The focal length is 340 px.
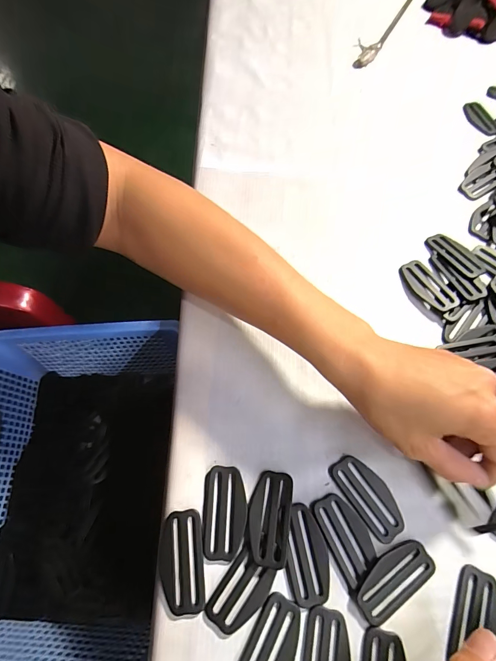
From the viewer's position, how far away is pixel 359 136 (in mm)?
425

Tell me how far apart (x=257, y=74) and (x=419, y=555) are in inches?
21.78

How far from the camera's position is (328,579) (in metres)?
0.23

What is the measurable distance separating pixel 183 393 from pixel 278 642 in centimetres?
17.4

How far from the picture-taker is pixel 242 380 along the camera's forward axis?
0.917 feet

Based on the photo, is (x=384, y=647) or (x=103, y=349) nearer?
(x=384, y=647)

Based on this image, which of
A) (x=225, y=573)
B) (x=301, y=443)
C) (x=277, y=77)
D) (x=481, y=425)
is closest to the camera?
(x=481, y=425)

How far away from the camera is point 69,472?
1.204 feet

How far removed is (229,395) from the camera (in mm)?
274

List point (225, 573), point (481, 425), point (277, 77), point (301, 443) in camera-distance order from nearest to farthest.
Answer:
point (481, 425) < point (225, 573) < point (301, 443) < point (277, 77)

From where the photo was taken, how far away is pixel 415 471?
26.0 centimetres

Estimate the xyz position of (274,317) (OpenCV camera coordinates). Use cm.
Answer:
(1.7, -0.8, 22.7)

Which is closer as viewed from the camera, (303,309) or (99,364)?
(303,309)

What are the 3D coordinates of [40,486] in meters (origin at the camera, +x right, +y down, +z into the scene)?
(-0.229, 0.172, 0.359)

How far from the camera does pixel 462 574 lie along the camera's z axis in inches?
9.19

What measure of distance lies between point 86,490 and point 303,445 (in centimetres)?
25.4

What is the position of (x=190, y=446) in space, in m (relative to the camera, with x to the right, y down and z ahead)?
(-0.044, 0.088, 0.254)

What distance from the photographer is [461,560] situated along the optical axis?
0.777ft

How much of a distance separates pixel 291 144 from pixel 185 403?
307 mm

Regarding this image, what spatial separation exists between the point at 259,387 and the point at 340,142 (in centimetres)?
30.9

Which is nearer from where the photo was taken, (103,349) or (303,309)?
(303,309)

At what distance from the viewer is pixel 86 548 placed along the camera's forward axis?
0.33m

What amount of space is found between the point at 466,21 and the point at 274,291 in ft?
1.92
